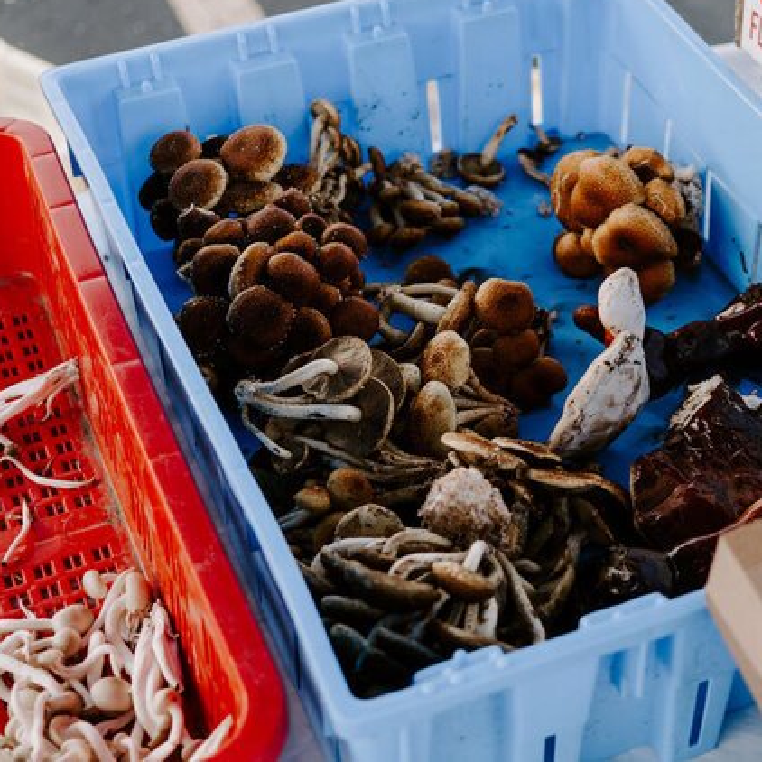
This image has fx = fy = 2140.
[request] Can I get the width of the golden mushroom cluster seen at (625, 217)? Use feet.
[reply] approximately 0.3ft
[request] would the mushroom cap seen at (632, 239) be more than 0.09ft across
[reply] yes
